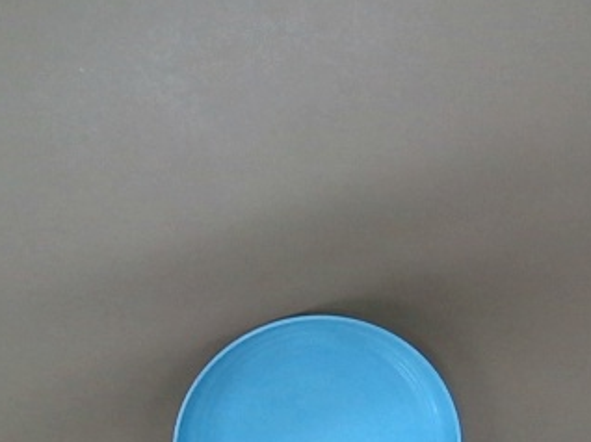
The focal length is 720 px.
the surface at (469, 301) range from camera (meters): 0.505
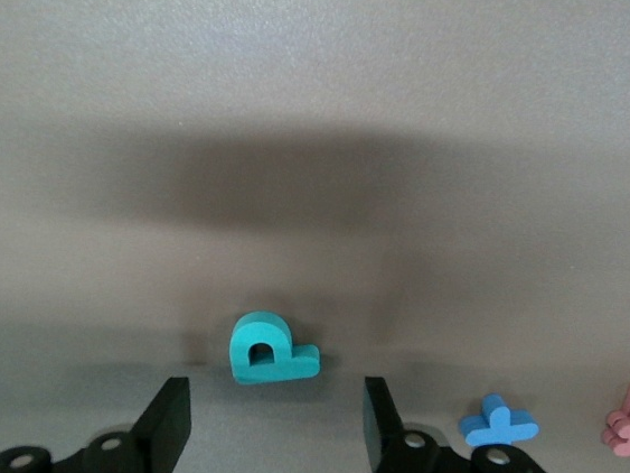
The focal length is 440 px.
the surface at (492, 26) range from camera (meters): 0.129
